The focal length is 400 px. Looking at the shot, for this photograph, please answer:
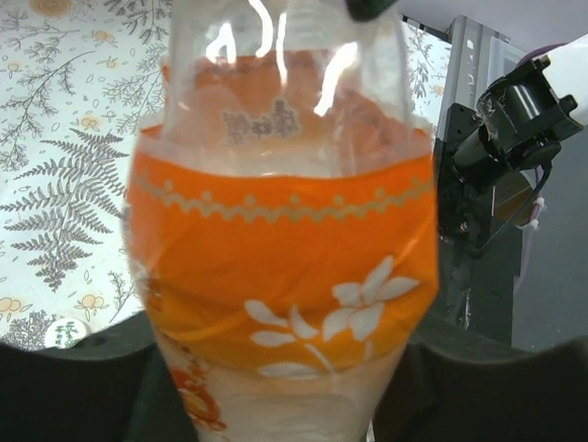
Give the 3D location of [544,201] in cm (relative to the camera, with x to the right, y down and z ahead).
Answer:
(32.2, -2.5, 50.4)

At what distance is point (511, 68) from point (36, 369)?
2.342 feet

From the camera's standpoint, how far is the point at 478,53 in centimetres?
59.7

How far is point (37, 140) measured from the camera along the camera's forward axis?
36.6cm

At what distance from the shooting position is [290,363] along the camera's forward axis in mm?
62

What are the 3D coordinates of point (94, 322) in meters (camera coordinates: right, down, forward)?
(-0.160, 0.081, 0.316)

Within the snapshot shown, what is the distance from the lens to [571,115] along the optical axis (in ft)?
1.123

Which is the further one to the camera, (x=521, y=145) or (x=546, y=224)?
(x=546, y=224)

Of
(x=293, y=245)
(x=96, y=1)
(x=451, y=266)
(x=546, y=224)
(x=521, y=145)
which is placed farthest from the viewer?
(x=546, y=224)

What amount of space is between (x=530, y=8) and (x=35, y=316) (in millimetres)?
734

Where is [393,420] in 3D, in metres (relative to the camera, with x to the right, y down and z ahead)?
(0.022, 0.044, 0.087)

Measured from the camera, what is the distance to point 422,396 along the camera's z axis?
67 millimetres

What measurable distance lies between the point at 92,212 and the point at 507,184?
18.50 inches

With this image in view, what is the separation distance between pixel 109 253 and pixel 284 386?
0.318 m

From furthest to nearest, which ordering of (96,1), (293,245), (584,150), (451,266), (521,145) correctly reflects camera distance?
(584,150) → (96,1) → (451,266) → (521,145) → (293,245)

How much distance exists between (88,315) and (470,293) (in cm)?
36.6

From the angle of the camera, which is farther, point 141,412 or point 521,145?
point 521,145

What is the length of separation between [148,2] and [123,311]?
36.6 cm

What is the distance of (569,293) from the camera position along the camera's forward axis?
1.491 ft

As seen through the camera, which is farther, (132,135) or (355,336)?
(132,135)

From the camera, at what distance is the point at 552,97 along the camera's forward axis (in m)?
0.346

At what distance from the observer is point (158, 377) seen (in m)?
0.072

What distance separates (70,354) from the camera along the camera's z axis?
0.063m
